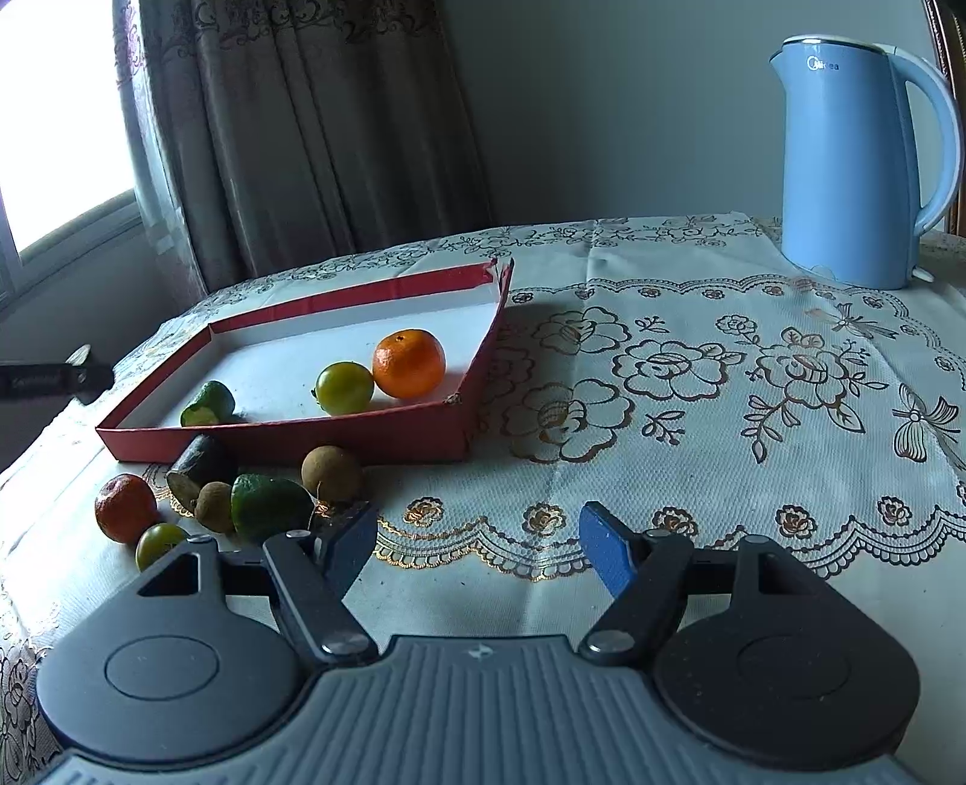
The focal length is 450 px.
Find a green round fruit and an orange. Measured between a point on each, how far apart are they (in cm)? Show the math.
Green round fruit: at (159, 538), depth ≈ 16.3 cm
Orange: at (407, 361), depth ≈ 25.2 cm
Offset across the image ≈ 13.7 cm
Depth offset = 25.2 - 16.3 = 8.9 cm
Straight-line distance = sqrt(offset across the image^2 + depth offset^2) = sqrt(13.7^2 + 8.9^2) = 16.3 cm
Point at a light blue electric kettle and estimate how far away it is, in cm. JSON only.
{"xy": [833, 211], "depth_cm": 27.8}
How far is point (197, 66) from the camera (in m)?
0.56
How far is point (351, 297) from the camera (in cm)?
37.8
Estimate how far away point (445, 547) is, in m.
0.17
